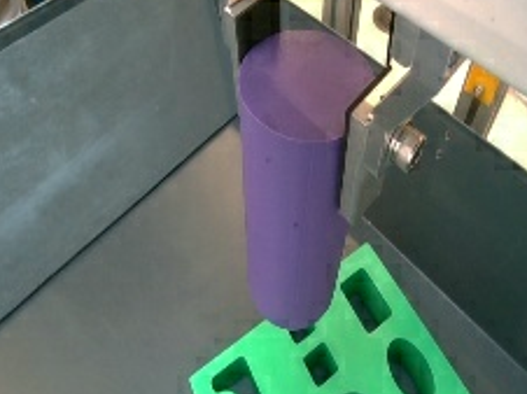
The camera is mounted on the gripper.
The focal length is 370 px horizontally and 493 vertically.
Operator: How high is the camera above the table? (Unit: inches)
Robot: Roughly 16.2 inches.
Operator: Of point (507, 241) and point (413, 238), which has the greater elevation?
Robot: Point (507, 241).
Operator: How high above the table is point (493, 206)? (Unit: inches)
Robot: Roughly 4.8 inches.
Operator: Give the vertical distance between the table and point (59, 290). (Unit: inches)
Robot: Roughly 0.0 inches.
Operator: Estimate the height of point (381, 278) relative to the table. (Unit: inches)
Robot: Roughly 2.0 inches.
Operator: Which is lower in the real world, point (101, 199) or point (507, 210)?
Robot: Point (101, 199).
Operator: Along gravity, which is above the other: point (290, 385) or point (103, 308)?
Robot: Point (290, 385).
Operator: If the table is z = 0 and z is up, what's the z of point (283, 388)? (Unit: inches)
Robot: Roughly 1.9 inches.
